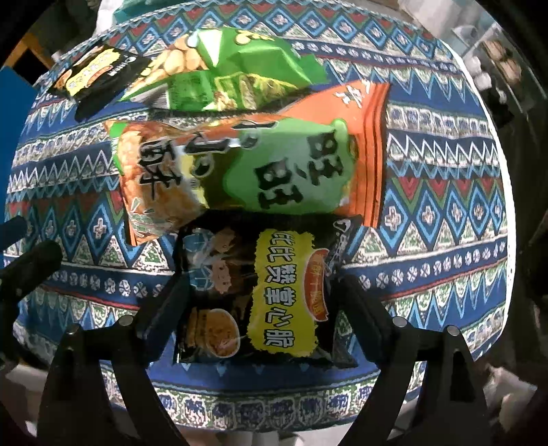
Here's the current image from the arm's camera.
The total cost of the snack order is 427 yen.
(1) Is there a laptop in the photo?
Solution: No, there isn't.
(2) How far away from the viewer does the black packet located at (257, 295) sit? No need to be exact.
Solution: 9 cm.
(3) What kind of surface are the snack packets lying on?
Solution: They are lying on a surface covered with a blue, white and red patterned design.
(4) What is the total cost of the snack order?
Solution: The snack order costs 427 yen in total.
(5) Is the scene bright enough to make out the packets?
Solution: Yes, the lighting is bright enough to see the packets clearly.
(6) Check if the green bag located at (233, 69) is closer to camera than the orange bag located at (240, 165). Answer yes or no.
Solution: No.
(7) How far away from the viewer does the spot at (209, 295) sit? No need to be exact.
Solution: 9 cm.
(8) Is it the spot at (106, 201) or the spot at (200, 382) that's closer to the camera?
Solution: The spot at (200, 382).
